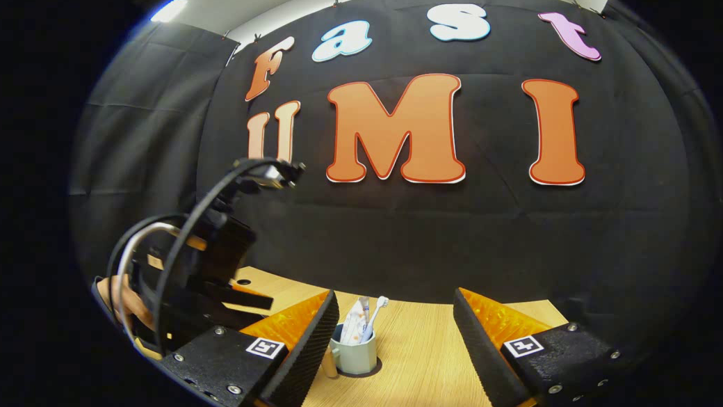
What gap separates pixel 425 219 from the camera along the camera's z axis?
509mm

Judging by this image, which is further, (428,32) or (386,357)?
(428,32)

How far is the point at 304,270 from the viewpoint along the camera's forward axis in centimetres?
71.5

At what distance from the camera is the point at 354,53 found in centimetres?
54.1

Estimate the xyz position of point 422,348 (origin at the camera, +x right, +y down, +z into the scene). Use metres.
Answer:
(0.108, 0.337, 0.349)

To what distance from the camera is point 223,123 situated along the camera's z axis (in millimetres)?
820

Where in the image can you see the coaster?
[373, 371]

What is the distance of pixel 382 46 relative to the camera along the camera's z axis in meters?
0.50

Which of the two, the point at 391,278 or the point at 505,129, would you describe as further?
the point at 391,278

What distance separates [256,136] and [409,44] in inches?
24.92

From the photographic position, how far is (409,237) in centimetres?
53.7

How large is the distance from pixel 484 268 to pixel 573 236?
0.834 ft

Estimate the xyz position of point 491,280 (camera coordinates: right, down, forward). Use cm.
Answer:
(31.9, 22.5, 46.5)

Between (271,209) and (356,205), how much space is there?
0.34m

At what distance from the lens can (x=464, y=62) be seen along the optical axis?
15.98 inches

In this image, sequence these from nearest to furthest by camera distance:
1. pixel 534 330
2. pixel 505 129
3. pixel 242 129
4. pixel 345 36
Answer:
1. pixel 534 330
2. pixel 505 129
3. pixel 345 36
4. pixel 242 129

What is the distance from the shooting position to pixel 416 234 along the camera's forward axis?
1.730 ft

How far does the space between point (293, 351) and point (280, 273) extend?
2.573ft
